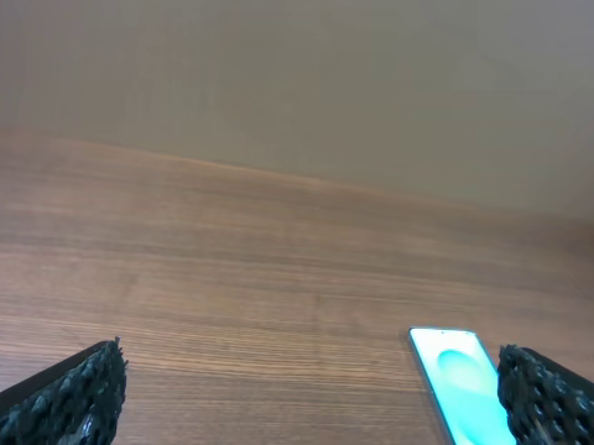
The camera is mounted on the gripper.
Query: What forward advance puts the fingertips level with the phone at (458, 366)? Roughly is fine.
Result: approximately 18 centimetres
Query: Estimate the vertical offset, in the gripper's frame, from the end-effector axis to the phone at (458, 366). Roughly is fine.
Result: down 19 centimetres
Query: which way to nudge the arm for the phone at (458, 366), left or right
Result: right
